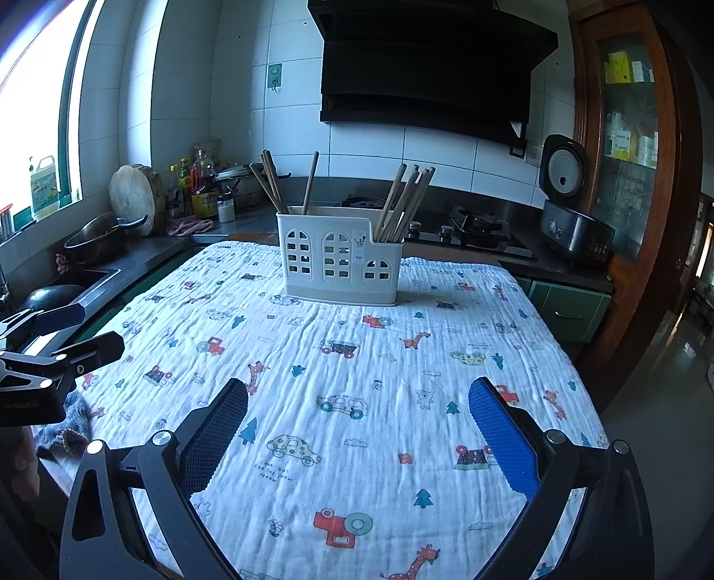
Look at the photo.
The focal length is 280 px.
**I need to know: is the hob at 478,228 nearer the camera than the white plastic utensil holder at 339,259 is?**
no

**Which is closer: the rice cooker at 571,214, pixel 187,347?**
Pixel 187,347, by the look of it.

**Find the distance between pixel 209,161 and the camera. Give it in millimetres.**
Close to 890 millimetres.

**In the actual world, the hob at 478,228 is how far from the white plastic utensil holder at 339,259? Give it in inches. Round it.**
Roughly 28 inches in a straight line.

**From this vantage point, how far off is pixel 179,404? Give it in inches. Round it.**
Its depth is about 10 inches.

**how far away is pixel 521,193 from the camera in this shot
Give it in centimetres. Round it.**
Pixel 521,193 sits about 106 centimetres away.

